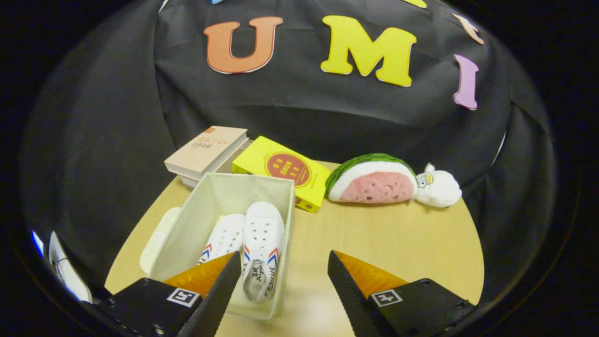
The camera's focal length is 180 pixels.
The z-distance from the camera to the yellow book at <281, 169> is 0.487m.
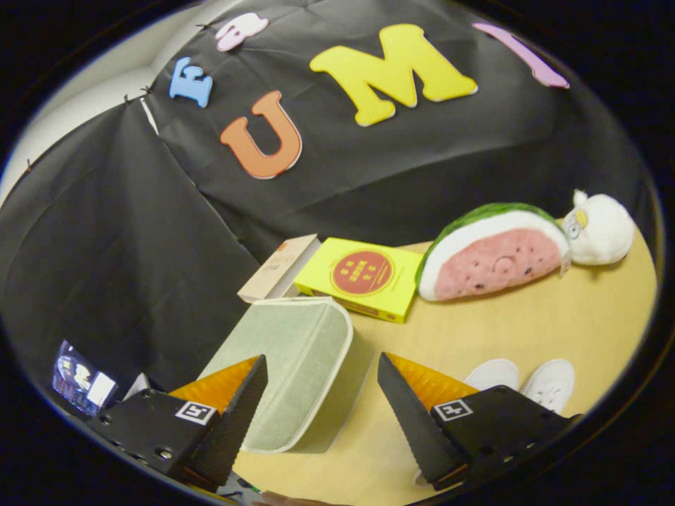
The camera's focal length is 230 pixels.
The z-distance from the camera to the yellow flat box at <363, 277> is 0.454m.
